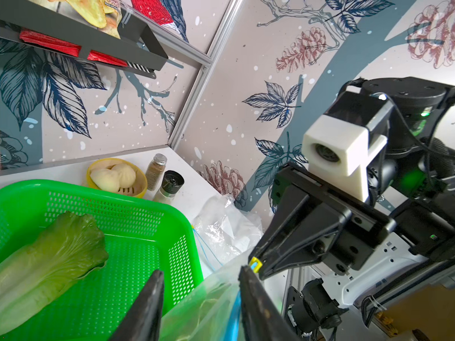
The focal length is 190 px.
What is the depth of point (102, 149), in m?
0.716
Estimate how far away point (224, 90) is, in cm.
85.1
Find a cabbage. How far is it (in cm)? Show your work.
Location: (44, 268)
Endpoints: (11, 254), (47, 304)
Size in pixels = sqrt((47 - 11)^2 + (304 - 254)^2) = 62 px
Real size ≈ 8.6 cm
Depth = focal length * real size / size in pixels = 190 * 8.6 / 62 = 26.4 cm
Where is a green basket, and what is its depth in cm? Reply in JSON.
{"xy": [147, 229], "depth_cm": 49.1}
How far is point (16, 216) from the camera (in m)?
0.350
